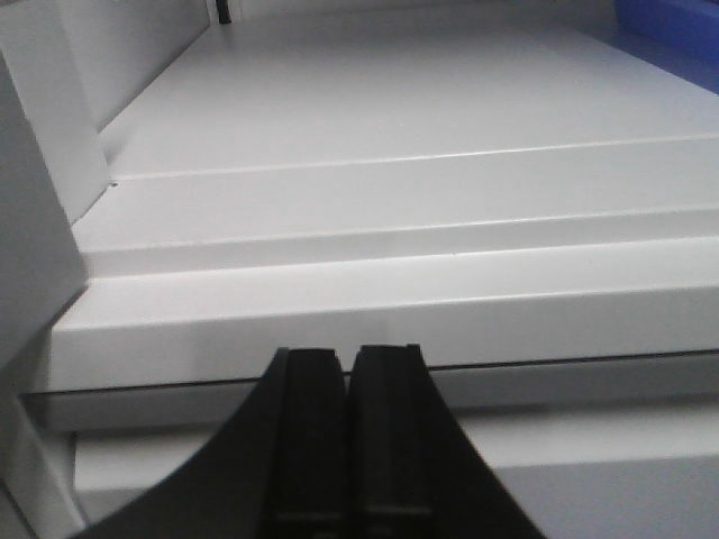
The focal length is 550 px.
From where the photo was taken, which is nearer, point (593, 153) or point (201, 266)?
point (201, 266)

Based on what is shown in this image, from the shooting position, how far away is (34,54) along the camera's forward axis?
175 millimetres

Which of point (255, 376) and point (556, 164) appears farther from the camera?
point (556, 164)

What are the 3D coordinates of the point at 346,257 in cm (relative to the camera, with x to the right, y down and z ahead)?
(0.0, 0.4, 17.3)

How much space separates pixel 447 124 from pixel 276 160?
83 mm

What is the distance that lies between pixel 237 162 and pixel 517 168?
0.111 m

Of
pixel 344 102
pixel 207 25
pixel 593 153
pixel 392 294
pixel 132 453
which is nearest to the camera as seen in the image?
pixel 392 294

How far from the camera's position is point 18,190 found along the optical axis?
0.147 metres

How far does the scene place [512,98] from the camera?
283mm

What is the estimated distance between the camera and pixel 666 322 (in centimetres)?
15.5

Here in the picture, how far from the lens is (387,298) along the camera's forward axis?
155 millimetres

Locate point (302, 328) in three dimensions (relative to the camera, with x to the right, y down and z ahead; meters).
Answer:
(-0.012, 0.023, 0.154)

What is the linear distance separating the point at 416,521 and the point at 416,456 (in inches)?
0.42

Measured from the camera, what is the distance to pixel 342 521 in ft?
0.231

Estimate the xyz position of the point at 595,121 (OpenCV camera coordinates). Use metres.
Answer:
(0.109, -0.054, 0.244)

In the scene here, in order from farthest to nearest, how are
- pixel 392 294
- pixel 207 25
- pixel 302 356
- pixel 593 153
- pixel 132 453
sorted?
pixel 207 25 > pixel 593 153 > pixel 132 453 > pixel 392 294 > pixel 302 356

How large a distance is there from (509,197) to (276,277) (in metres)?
0.082

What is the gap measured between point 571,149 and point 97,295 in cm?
17.8

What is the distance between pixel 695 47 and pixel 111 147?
1.049 ft

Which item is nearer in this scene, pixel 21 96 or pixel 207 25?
pixel 21 96

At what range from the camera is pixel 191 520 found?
0.210 ft

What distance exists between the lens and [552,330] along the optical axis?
155 mm

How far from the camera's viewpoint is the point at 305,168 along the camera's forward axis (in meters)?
0.219
